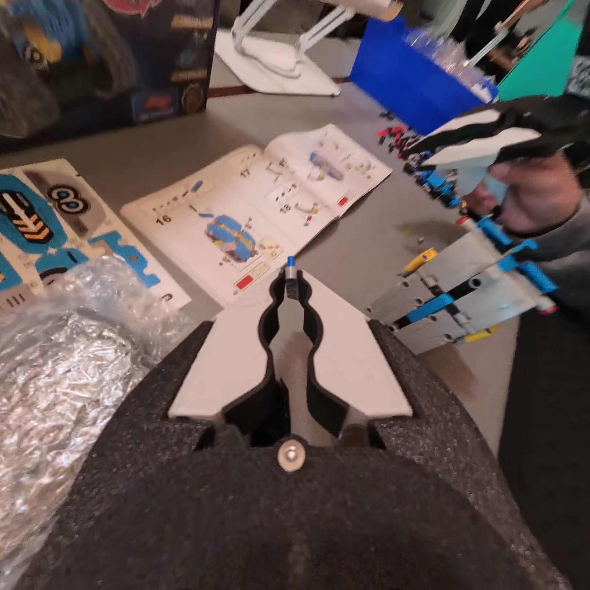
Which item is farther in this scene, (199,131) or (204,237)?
(199,131)

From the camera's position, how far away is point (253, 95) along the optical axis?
37.3 cm

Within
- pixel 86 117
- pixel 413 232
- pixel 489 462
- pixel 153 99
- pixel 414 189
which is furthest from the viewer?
pixel 414 189

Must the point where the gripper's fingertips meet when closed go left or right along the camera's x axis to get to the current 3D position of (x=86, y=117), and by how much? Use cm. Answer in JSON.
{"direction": "left", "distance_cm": 18.2}

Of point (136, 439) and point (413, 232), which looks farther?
point (413, 232)

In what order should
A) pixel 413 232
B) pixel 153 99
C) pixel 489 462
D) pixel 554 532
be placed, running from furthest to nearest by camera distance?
1. pixel 413 232
2. pixel 153 99
3. pixel 554 532
4. pixel 489 462

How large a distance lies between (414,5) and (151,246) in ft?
1.992

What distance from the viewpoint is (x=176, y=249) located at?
205mm

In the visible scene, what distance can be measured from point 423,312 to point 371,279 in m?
0.090

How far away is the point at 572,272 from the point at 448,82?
1.301ft

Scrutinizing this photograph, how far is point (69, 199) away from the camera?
19.4 centimetres

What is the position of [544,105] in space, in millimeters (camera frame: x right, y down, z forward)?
(250, -190, 247)

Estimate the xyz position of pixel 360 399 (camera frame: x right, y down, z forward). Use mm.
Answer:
(18, 28, 67)

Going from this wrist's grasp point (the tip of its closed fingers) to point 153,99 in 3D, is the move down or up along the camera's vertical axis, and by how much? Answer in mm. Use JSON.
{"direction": "up", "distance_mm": 183}

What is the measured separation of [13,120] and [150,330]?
7.75 inches

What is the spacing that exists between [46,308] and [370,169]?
40.8 cm

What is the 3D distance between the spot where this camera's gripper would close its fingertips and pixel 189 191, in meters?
0.153

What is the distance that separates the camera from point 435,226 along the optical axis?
1.231 feet

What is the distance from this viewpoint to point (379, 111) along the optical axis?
0.526 m

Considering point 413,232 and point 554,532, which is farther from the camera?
point 413,232

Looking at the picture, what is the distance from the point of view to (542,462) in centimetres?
20.6

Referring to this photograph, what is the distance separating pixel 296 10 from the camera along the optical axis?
2821mm

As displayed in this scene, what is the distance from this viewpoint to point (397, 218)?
347 millimetres

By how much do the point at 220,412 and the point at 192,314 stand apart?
0.136m

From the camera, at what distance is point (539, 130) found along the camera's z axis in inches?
9.31

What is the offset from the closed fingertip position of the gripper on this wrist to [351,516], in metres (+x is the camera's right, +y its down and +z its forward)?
(0.010, 0.053, -0.109)

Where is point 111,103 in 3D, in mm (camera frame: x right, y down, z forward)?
(-165, -172, 222)
